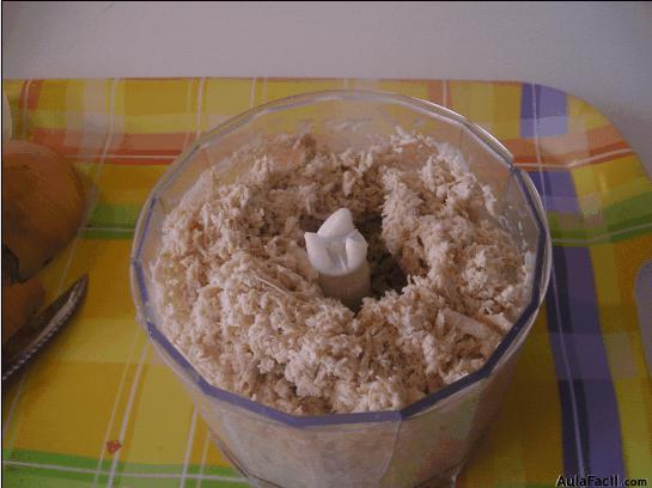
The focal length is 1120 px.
Is the white shredded meat or the spot at (35, 390) the nearer one? Answer in a sentence. In the depth comparison of the white shredded meat and the spot at (35, 390), the closer one is the white shredded meat.
Depth to the spot at (77, 276), please. Report lengths in inches. Answer in a sentence. The spot at (77, 276) appears at a camera distance of 17.4 in.
how far away is the purple bowl rim at (335, 416) from the spot at (290, 150)
Report lengths in inches. Answer in a sentence. The vector from the spot at (290, 150) to the purple bowl rim at (335, 416) has a length of 4.4 in.
Who's farther from the camera here, the spot at (290, 150) or the purple bowl rim? Answer in a sentence. Seen from the camera, of the spot at (290, 150) and the purple bowl rim the further one is the spot at (290, 150).
Along the viewing direction, how far away is the spot at (573, 351), in inches? Answer in a sentence. Measured from the camera, the spot at (573, 351) is 15.7 in away.
Between the spot at (573, 351) and the white shredded meat at (281, 296), what's the distance, in inches? Answer in a sentence. The segment joining the spot at (573, 351) and the white shredded meat at (281, 296) has a length of 4.7 in.
